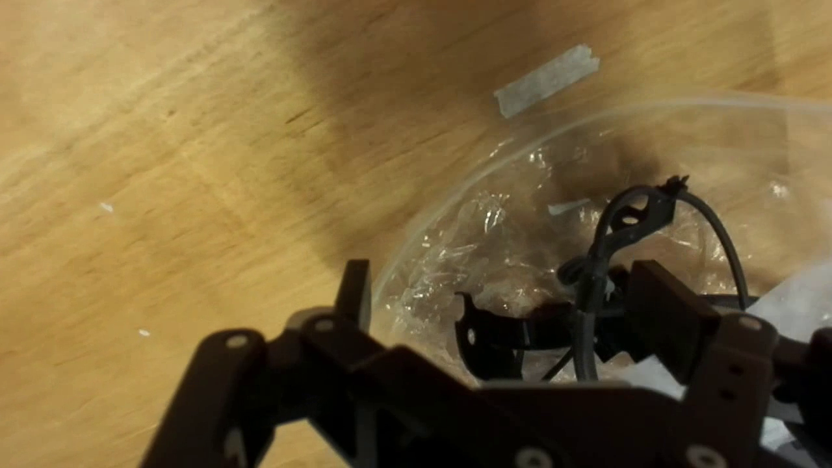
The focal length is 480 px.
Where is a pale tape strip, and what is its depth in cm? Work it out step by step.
Location: (546, 80)
Endpoints: (499, 106), (592, 55)
Apparent span = sqrt((592 - 499)^2 + (106 - 55)^2) = 106 px
Physical span: about 4.1 cm
Depth = focal length * physical span / apparent span = 480 * 4.1 / 106 = 18.6 cm
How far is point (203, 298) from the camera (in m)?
0.241
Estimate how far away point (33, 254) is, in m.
0.221
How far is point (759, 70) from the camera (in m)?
0.201
